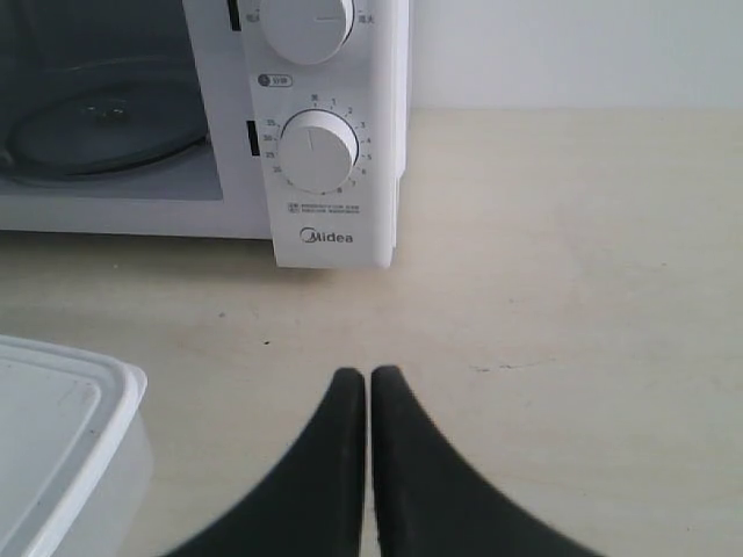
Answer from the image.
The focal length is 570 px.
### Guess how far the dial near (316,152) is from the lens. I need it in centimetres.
31.8

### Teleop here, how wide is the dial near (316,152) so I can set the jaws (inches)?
1.7

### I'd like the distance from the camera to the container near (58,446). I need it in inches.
9.3

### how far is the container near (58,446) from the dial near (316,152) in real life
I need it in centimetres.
18.6

